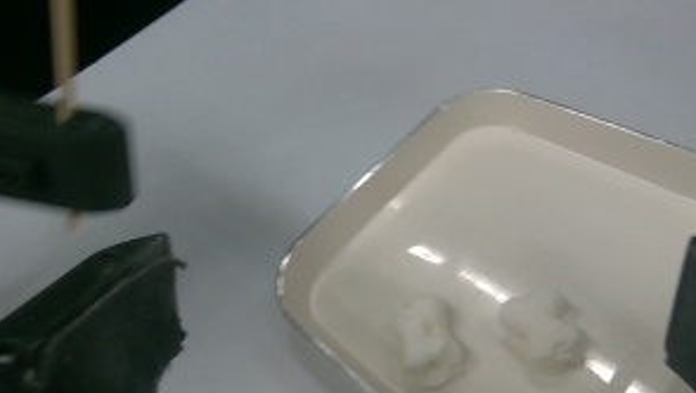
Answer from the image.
The spot at (363,240) and the spot at (107,34): how much farther off is the second one? A rough figure will do. Write numbers in words.
Answer:
Thirty-two centimetres.
How far is the spot at (190,311) away from the spot at (84,129)? A rough figure will do. Write numbers in words.
Answer:
Thirteen centimetres.
Straight-line distance, the spot at (363,240) to the spot at (62,259)? A rough figure will do. Write numbers in words.
Answer:
Eighteen centimetres.
